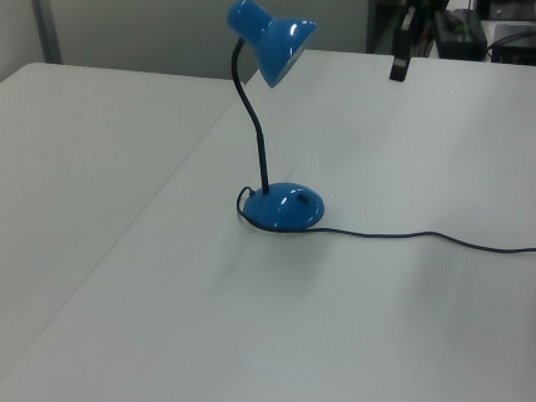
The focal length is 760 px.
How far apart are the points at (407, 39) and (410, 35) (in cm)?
0.9
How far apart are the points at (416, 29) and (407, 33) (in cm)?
4.0
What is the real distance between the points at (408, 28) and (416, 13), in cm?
2.4
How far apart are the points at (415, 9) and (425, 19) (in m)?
0.03
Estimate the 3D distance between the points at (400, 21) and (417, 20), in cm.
3.0
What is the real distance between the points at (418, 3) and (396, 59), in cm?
9.1
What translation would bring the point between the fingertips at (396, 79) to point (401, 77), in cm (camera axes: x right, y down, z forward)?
0.4, 0.0, -1.4
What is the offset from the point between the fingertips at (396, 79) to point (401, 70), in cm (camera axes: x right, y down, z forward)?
0.2, -0.7, -2.4
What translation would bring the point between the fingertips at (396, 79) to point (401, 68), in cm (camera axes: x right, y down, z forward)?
0.1, -1.0, -2.6
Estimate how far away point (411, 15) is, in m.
1.02
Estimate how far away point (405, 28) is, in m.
1.01
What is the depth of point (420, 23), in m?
1.04
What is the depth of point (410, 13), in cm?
102.1
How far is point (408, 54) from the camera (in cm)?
105.1
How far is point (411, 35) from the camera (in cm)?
101.2
